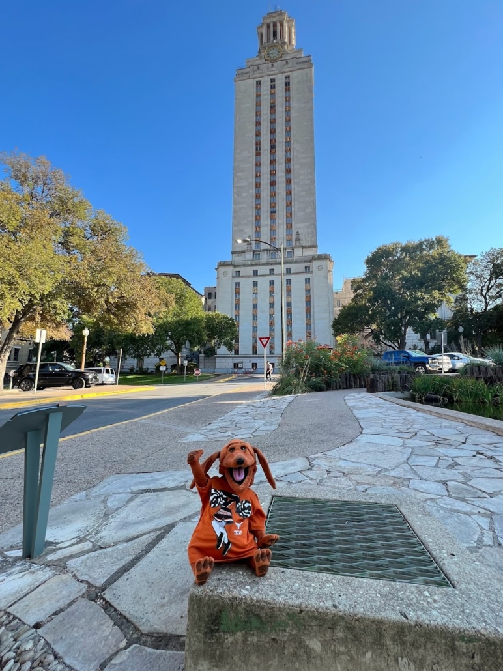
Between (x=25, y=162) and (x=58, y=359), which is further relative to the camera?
(x=58, y=359)

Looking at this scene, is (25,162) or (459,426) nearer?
(459,426)

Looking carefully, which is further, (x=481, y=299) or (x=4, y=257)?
(x=481, y=299)

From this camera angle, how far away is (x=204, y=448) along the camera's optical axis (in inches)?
164

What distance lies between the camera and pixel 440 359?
1788 centimetres

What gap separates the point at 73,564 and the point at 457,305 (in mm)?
39128

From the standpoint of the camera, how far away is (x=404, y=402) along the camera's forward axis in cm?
779

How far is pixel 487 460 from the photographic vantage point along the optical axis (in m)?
3.55

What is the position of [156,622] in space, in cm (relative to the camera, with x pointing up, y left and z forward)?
(-114, 38, 129)

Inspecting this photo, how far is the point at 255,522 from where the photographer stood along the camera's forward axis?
4.47 ft

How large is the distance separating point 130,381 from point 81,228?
65.6 feet

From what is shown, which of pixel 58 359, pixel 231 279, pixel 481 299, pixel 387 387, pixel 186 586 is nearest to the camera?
pixel 186 586

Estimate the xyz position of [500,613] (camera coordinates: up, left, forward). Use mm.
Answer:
(-878, -786, 1026)

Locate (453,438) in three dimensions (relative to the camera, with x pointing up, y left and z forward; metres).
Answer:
(-1.44, -2.81, 4.52)

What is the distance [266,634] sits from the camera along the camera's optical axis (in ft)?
3.38

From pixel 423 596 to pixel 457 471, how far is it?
256 centimetres

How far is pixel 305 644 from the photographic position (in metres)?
1.00

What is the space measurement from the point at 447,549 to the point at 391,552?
240mm

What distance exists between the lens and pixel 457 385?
8.81 metres

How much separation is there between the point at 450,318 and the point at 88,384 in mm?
34174

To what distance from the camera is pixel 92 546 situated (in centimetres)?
189

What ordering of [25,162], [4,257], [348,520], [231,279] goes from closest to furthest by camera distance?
[348,520]
[4,257]
[25,162]
[231,279]

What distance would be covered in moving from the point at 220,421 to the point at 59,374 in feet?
56.9
